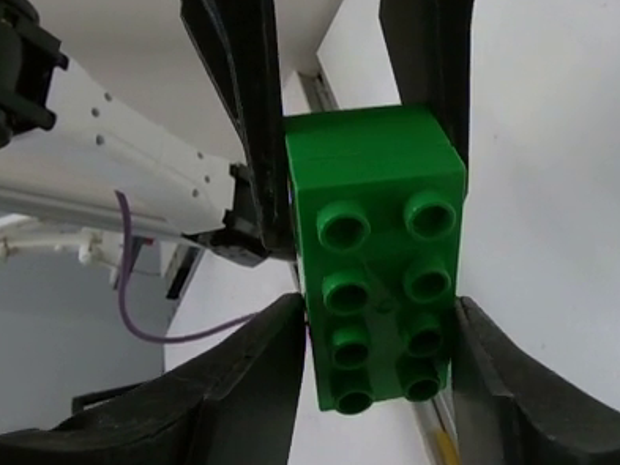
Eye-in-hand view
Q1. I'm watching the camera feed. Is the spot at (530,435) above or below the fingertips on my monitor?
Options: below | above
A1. below

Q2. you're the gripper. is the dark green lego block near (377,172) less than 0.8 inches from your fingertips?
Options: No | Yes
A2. No

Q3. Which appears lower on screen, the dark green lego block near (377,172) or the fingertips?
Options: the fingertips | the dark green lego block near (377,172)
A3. the fingertips

